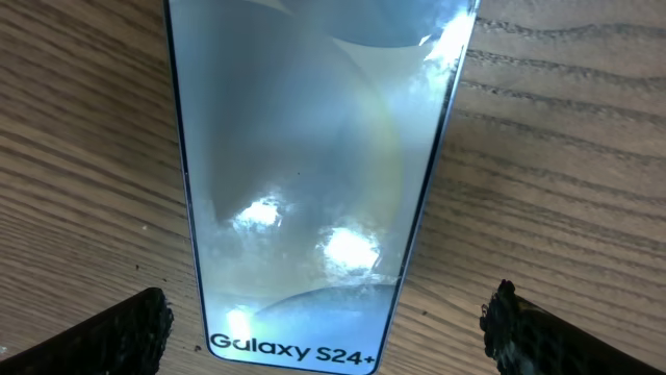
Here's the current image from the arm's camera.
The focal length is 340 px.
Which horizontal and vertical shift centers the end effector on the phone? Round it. 0cm to the left and 6cm up
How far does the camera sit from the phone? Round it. approximately 9cm
